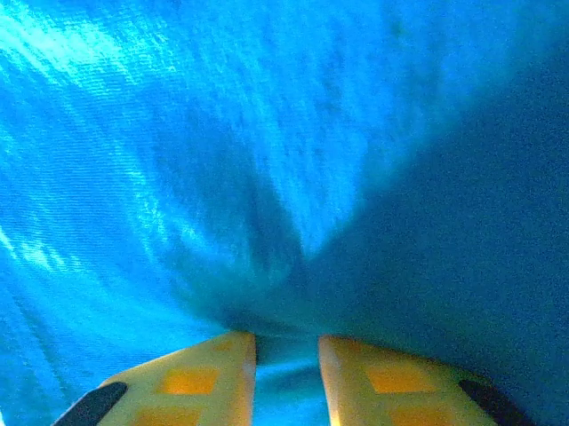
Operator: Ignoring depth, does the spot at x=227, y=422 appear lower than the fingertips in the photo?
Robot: yes
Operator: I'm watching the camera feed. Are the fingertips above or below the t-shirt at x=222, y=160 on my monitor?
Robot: below
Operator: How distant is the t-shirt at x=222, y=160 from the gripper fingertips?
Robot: ~5 cm
